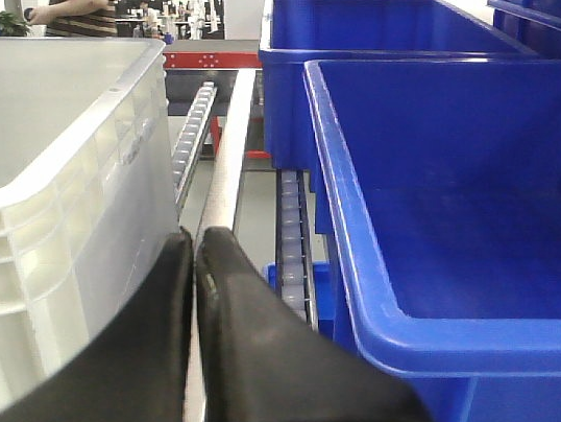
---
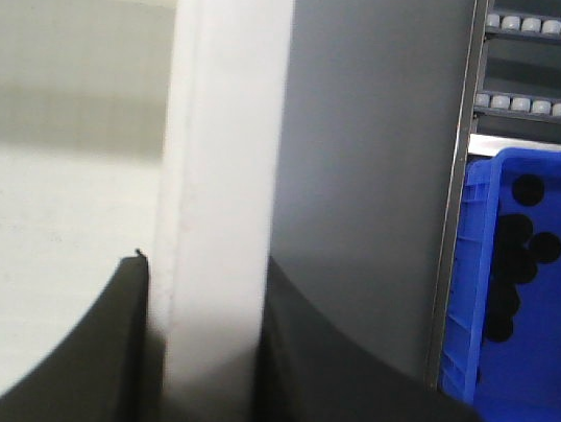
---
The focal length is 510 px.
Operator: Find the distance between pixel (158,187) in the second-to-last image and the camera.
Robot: ~452 mm
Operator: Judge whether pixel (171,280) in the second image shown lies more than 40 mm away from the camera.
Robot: yes
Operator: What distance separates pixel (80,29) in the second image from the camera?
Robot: ~284 mm
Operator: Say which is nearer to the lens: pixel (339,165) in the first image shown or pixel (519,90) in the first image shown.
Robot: pixel (339,165) in the first image shown
